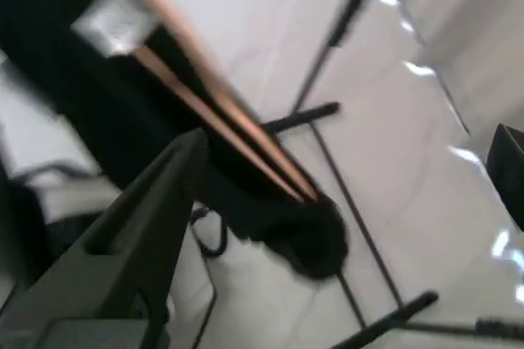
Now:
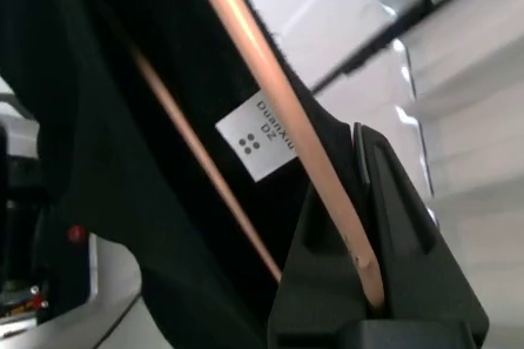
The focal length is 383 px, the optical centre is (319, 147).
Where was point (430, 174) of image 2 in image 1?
[461, 116]
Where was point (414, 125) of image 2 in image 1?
[431, 74]
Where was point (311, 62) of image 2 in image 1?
[309, 48]
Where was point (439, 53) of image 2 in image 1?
out of view
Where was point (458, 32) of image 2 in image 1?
out of view
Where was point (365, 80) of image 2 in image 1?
[364, 46]
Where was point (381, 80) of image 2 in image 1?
[383, 42]
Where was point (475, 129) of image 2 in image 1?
[490, 58]
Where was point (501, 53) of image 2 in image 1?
out of view
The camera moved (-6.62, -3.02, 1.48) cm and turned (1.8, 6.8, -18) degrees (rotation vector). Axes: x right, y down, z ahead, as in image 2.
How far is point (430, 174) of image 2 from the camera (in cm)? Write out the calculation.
Same point in image 1: (461, 116)
Lens distortion: small
With the camera's turn undone = (461, 116) rotated by (-1.8, -6.8, 18) degrees = (413, 166)
Disparity in x = 413 − 430 = -17 px
Pixels from centre = 413 − 319 = 94 px
Depth = (focal length × move right − pixels from centre × move ahead) / disparity = (383 × (-6.62) − 94 × 1.48) / (-17) = (-2535.46 − 139.12) / (-17) = -2674.58 / (-17) = 157.3 cm
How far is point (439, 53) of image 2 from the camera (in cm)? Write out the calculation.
Same point in image 1: out of view, so can't triangulate
Estimated depth ≈ 155.2 cm
